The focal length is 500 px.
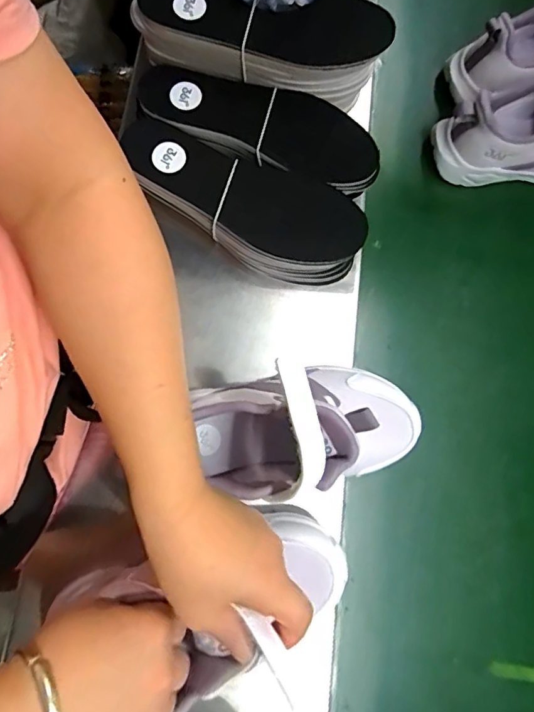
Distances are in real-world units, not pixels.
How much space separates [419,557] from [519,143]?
1.200ft

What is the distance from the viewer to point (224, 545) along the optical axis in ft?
0.96

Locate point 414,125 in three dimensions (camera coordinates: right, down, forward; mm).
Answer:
(156, -243, 489)

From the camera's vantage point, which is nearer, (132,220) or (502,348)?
(132,220)

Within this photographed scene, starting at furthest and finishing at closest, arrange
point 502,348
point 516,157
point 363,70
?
1. point 502,348
2. point 516,157
3. point 363,70

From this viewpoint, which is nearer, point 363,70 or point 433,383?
point 363,70

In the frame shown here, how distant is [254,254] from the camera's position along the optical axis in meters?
0.40

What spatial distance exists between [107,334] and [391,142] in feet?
1.27

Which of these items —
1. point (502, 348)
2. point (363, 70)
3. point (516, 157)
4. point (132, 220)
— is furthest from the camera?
point (502, 348)

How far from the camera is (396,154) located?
490 mm

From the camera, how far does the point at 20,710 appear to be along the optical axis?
0.861ft

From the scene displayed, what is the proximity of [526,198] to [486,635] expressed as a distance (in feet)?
1.27

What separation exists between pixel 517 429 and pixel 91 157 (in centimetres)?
42.6

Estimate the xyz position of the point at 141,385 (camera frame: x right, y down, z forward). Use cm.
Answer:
(-6.4, 1.2, 25.9)

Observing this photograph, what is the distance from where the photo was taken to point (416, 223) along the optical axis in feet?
1.59

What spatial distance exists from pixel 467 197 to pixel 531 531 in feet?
1.00

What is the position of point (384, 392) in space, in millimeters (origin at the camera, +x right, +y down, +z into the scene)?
(91, 22, 401)

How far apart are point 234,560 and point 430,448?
24.2 cm

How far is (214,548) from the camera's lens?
287 millimetres

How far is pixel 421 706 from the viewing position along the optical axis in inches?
17.73

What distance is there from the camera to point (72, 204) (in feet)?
0.74

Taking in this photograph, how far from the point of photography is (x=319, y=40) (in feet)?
1.21

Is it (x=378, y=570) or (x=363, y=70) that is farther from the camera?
(x=378, y=570)
